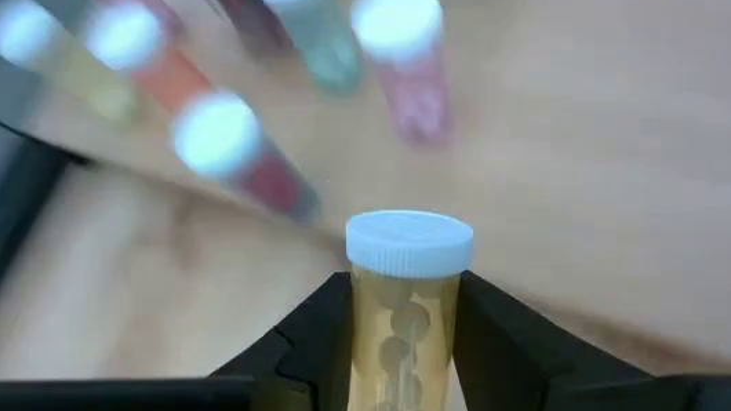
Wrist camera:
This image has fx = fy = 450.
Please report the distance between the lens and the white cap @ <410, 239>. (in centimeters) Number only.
8.8
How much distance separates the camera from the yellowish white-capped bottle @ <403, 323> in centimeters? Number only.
8.9
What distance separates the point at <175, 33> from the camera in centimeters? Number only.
24.5
